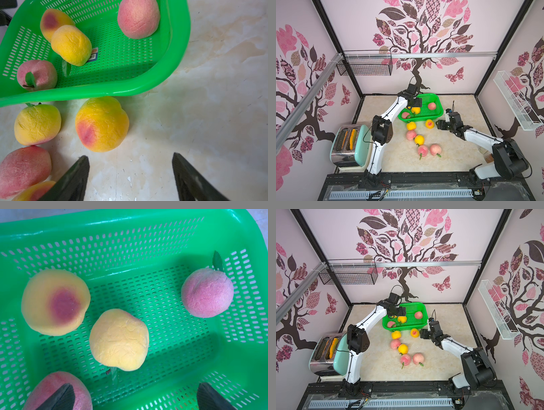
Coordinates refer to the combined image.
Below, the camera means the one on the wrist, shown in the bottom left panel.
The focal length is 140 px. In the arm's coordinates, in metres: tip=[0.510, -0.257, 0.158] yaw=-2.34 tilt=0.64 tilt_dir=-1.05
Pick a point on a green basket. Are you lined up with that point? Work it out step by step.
Green basket: pixel (127, 213)
Where the gripper would land, going straight down: (121, 368)
Offset right in the picture ≈ 0.000 m
Offset up in the picture ≈ 0.149 m
Picture right, in the arm's axes = (cos(yaw), sin(yaw)) = (cos(-2.34), sin(-2.34)) = (-0.696, -0.718)
Picture up, in the arm's axes = (-sin(yaw), cos(yaw)) = (0.718, -0.696)
Move = offset right × picture right + offset up × picture up = 0.000 × (-0.696, -0.718) + 0.149 × (0.718, -0.696) = (0.107, -0.104) m
Target = tip + move = (0.510, -0.257) + (0.107, -0.104) = (0.617, -0.361) m
Distance to move = √(0.107² + (-0.104)²) = 0.149 m
Lined up (within 0.02 m)? 0.149 ≥ 0.02, so no
